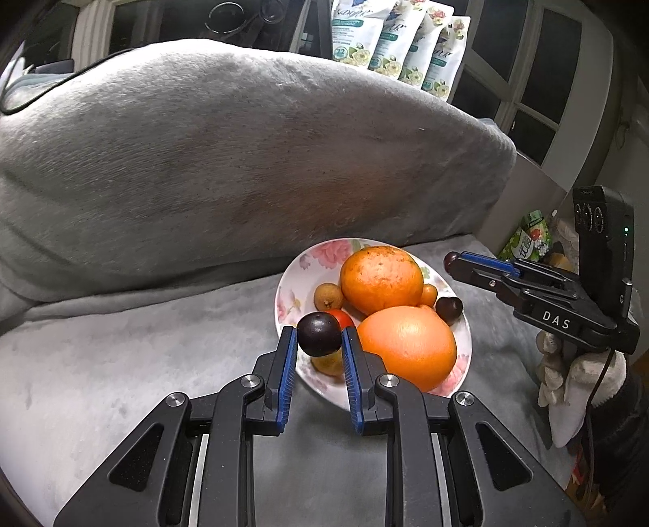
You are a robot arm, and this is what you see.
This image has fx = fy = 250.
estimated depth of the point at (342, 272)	8.1 inches.
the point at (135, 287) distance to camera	7.1 inches.
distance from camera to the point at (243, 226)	6.9 inches.
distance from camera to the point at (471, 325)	9.5 inches.
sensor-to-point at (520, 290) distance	4.8 inches.
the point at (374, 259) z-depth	7.6 inches.
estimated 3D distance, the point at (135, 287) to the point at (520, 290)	11.8 inches.
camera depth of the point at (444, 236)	13.5 inches.
